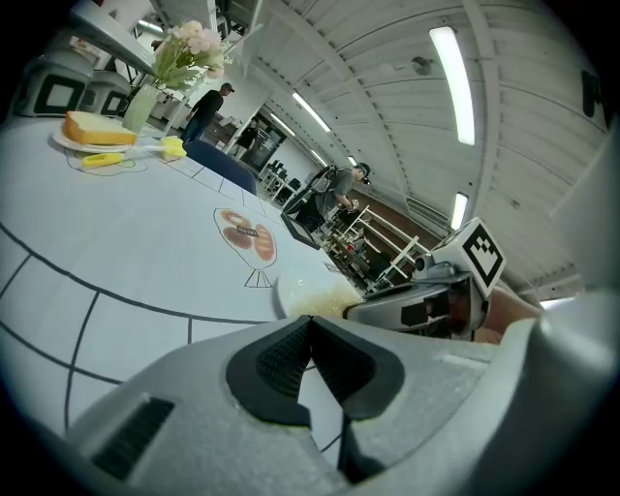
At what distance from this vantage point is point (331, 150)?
13.779 feet

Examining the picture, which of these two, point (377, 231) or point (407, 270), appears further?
point (377, 231)

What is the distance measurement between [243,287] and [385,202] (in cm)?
501.6

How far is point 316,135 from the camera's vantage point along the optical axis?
396.3 centimetres

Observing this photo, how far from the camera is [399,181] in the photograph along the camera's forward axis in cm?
313.5

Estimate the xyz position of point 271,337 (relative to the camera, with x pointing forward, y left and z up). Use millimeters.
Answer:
(71, 21, -51)

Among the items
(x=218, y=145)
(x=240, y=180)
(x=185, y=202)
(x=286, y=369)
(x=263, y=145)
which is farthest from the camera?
(x=263, y=145)

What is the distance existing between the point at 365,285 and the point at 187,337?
3.910 meters

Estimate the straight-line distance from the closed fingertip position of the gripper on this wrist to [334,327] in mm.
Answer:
27

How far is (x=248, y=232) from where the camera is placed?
0.256 metres

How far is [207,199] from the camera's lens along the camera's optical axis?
238 mm

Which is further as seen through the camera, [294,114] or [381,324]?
[294,114]

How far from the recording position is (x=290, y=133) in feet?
13.312

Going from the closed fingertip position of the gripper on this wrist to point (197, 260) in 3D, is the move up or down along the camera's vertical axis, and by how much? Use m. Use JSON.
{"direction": "up", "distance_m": 0.037}

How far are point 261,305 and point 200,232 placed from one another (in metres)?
0.121

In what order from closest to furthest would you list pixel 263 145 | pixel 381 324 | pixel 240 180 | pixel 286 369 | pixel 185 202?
pixel 286 369
pixel 381 324
pixel 185 202
pixel 240 180
pixel 263 145

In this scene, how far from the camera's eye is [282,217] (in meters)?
0.498

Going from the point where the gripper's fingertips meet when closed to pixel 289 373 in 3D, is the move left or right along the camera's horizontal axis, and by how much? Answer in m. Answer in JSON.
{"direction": "left", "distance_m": 0.021}

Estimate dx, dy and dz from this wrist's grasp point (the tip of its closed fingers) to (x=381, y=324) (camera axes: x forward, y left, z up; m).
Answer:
(0.011, -0.060, -0.023)

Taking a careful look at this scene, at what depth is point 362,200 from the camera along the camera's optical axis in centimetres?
465.3

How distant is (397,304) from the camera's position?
116mm

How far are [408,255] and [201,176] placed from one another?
166.60 inches

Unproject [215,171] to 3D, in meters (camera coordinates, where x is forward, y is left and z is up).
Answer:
(0.402, 0.310, 0.238)

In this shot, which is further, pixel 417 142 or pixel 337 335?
pixel 417 142

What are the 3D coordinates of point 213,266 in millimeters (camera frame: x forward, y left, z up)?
(140, 103, -24)

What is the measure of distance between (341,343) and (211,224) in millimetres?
221

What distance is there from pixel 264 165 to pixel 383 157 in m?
3.599
